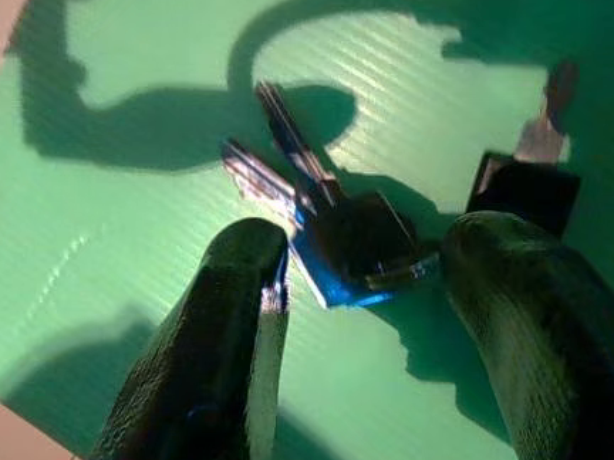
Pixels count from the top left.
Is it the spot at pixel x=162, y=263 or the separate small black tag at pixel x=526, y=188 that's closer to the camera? the separate small black tag at pixel x=526, y=188
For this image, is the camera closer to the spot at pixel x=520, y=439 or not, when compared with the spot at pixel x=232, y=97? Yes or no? yes
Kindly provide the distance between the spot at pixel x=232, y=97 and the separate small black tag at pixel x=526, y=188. 72 mm
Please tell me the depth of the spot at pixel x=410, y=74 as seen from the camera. 126 mm
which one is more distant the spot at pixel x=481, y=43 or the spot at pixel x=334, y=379 the spot at pixel x=334, y=379
